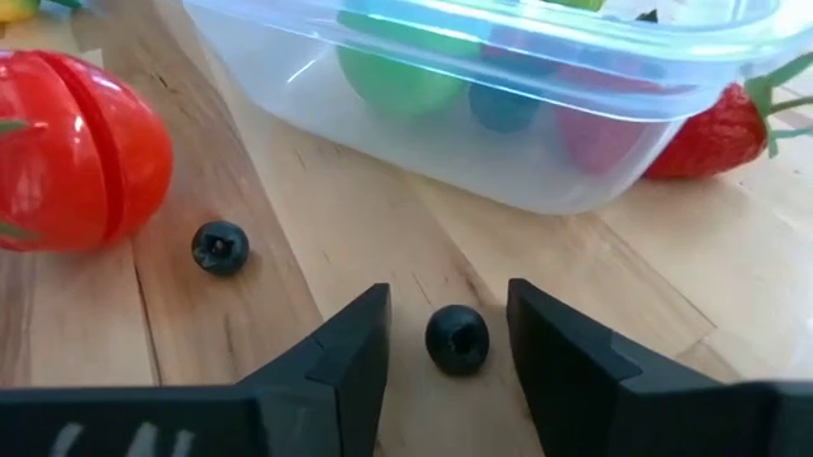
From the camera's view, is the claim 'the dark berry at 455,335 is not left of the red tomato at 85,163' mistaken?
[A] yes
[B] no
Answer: [B] no
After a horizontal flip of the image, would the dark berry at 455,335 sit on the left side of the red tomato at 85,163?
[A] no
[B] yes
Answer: [B] yes
